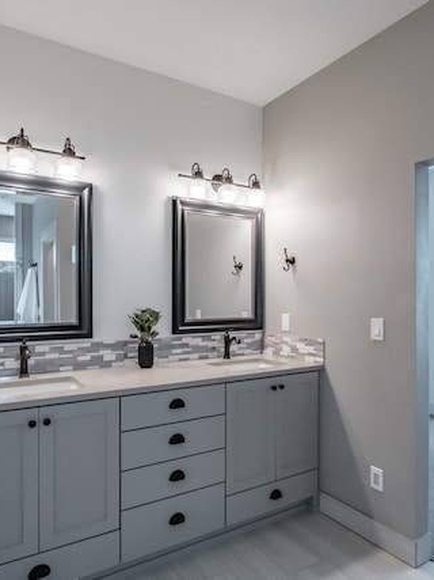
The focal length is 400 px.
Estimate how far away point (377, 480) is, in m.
2.246
